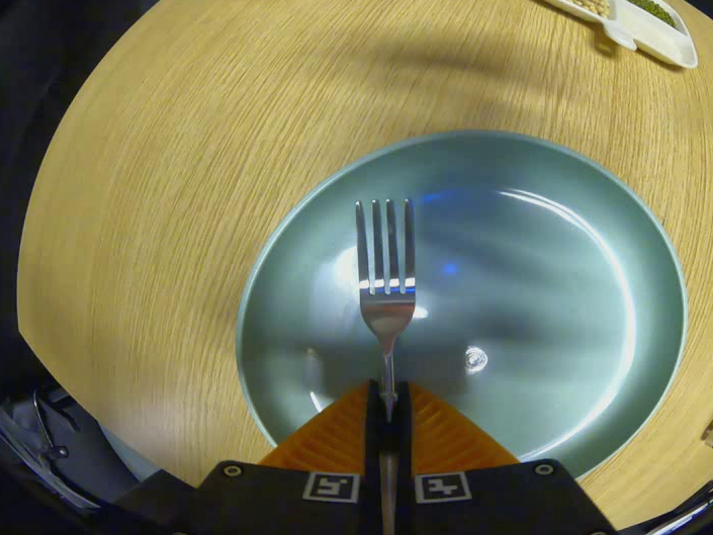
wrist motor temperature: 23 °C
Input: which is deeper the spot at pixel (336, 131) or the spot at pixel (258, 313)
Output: The spot at pixel (336, 131)
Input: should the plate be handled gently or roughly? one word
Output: Gently
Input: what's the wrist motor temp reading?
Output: 23 °C
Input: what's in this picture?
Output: A gripper with orange fingers holds a metal fork over a green plate on a wooden table, with part of a white divided dish at the top right.
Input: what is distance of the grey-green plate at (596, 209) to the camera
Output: 121 mm
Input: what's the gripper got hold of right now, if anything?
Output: a metal fork
